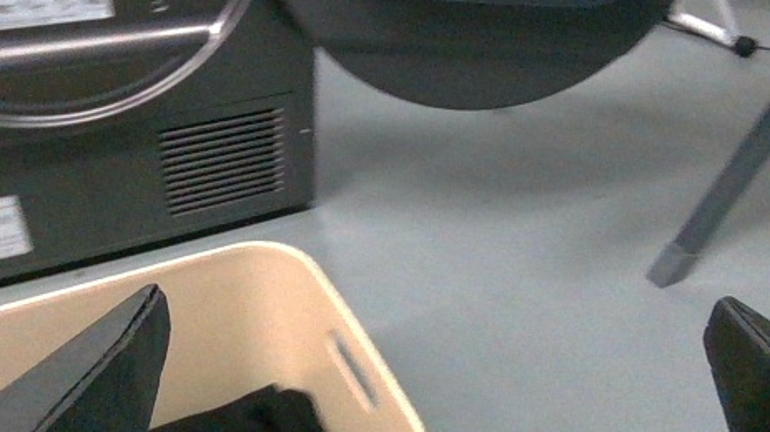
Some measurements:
- fingertips → the beige plastic rectangular hamper seen at x=380, y=422: 39 cm.
